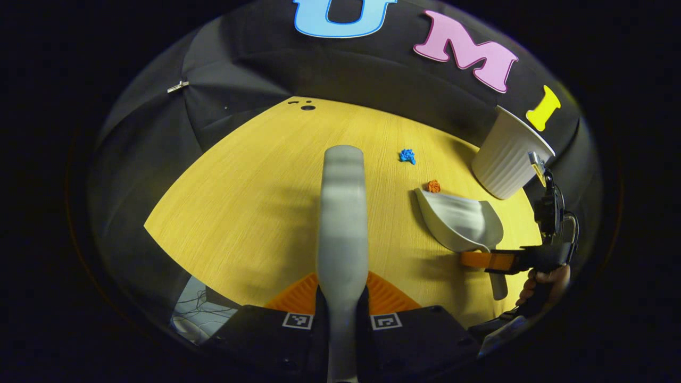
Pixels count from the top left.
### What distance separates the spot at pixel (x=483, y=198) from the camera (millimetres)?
Estimated at 346 mm.

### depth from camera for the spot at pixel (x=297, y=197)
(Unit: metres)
The camera is 0.278 m from the spot at pixel (x=297, y=197).

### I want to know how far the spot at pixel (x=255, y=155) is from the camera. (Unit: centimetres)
About 33.8 cm from the camera.

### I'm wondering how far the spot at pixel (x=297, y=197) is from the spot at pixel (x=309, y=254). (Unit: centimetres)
About 11.2 cm, straight-line.

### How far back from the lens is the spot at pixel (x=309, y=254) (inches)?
Approximately 8.5 in.

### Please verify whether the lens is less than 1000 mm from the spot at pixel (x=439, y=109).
yes

